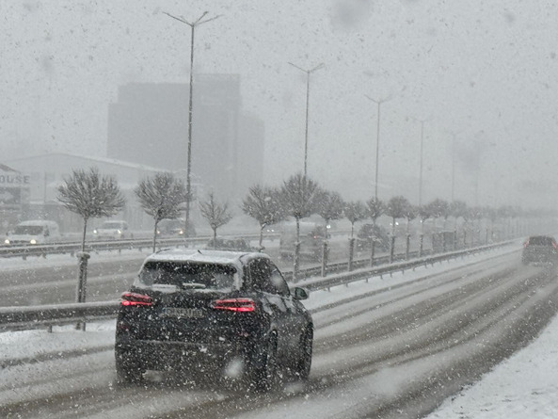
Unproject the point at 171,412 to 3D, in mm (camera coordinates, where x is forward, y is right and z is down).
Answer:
(9732, -1004, 1904)

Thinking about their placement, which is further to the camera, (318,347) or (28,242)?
(28,242)

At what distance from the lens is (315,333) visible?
773 inches

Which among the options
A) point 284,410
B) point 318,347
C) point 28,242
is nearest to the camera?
point 284,410

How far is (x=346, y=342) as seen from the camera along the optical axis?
17.9 meters

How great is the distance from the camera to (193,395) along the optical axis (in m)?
10.9

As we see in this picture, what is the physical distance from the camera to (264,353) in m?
11.1

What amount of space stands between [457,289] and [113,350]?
20.8 meters

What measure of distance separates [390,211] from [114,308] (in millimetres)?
58207

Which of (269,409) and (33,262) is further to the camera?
(33,262)

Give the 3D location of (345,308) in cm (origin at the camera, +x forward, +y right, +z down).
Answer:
(2606, 167, 246)

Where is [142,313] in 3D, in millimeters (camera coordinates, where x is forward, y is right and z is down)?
(11242, -1475, 1119)

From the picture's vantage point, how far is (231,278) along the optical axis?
1128cm

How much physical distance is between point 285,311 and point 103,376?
2309 millimetres

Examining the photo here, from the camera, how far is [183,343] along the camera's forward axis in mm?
11007

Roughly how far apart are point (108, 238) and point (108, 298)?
122ft

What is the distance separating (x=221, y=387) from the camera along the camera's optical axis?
1162 centimetres

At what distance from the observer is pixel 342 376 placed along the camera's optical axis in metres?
13.2

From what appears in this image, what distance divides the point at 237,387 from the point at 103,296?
16067mm

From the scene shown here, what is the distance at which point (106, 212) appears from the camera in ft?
118

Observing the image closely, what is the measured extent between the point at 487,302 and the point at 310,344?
1641cm

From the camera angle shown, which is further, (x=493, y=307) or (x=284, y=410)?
(x=493, y=307)

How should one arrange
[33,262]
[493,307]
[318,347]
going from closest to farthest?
[318,347]
[493,307]
[33,262]
